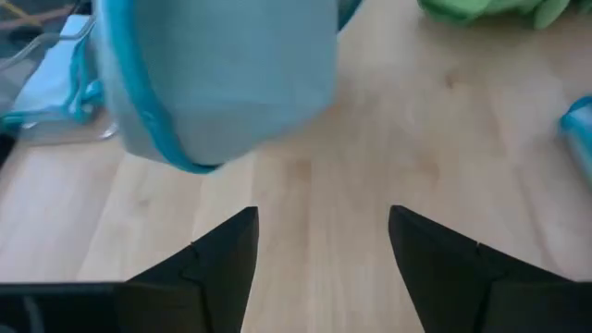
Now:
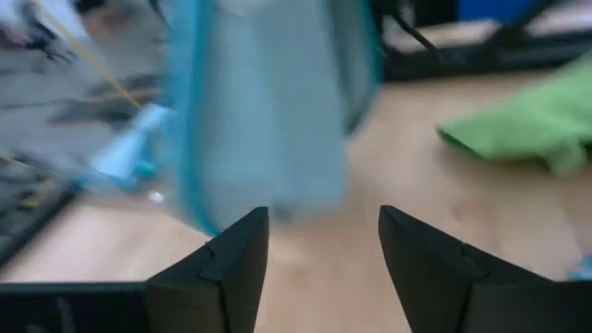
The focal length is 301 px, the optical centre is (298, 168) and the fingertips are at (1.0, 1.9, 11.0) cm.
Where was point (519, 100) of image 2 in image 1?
out of view
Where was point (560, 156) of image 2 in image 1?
[544, 6]
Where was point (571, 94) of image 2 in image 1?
out of view
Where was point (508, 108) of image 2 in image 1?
out of view
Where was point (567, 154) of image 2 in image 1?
[551, 3]
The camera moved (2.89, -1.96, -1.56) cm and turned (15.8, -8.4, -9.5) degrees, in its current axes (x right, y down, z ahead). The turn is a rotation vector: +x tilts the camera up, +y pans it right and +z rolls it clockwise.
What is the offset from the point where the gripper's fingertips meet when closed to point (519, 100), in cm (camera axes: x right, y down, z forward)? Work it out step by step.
Match in image 1: out of view, so can't triangulate
Estimated depth ≈ 26.0 cm
Right of the camera ≈ 19.4 cm
Down from the camera ≈ -6.0 cm
From the fingertips = (right, down, depth) − fingertips = (19.4, -6.0, 26.0) − (1.0, 1.9, 11.0) = (18.4, -7.9, 15.0) cm
Between the fingers? no
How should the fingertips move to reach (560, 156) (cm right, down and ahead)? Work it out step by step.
Match in image 1: (544, 6)
Lens distortion: small
Without the rotation = (544, 6) rotated by (-15.8, 8.4, 9.5) degrees = (618, 133)
Shift in x = 618 − 560 = 58 px
Pixels from centre = 618 − 298 = 320 px
Depth = (focal length × move right − pixels from centre × move ahead) ÷ shift = (301 × 2.89 − 320 × (-1.56)) ÷ 58 = (869.89 − (-499.2)) ÷ 58 = 1369.09 ÷ 58 = 23.6 cm
Right of the camera ≈ 20.9 cm
Down from the camera ≈ -1.0 cm
From the fingertips = (right, down, depth) − fingertips = (20.9, -1.0, 23.6) − (1.0, 1.9, 11.0) = (19.9, -2.9, 12.6) cm
Between the fingers? no
